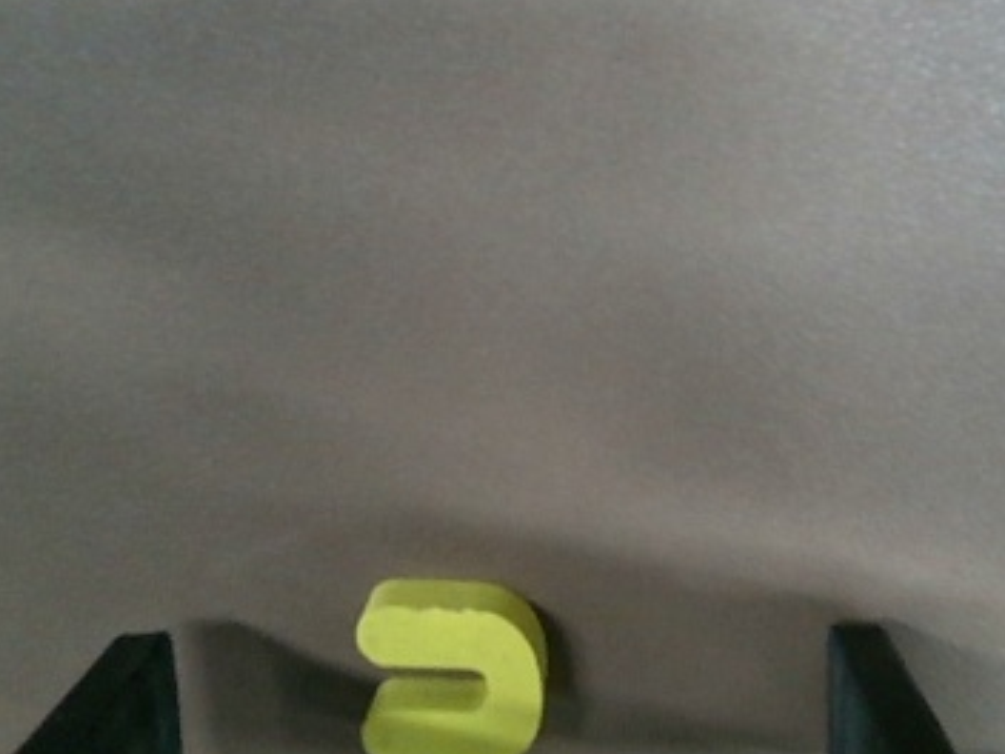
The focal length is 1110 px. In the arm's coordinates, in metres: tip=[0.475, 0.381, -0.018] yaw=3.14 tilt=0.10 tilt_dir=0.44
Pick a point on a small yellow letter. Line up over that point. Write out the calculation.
Small yellow letter: at (452, 672)
Where the gripper would land: (504, 643)
Gap right in the picture: about -0.004 m
Gap up in the picture: about 0.005 m, ignoring height (the point only appears below the landing spot because of the viewpoint)
Picture right, in the arm's axes = (cos(yaw), sin(yaw)) = (cos(3.14), sin(3.14)) = (-1.000, 0.002)
Picture up, in the arm's axes = (-sin(yaw), cos(yaw)) = (-0.002, -1.000)
Move = gap right * picture right + gap up * picture up = -0.004 * (-1.000, 0.002) + 0.005 * (-0.002, -1.000) = (0.004, -0.005) m
Goal = tip + move = (0.475, 0.381) + (0.004, -0.005) = (0.479, 0.376) m
Length of the move = sqrt(0.004^2 + (-0.005)^2) = 0.006 m
Already lined up (within 0.02 m)? 0.006 < 0.02, so yes
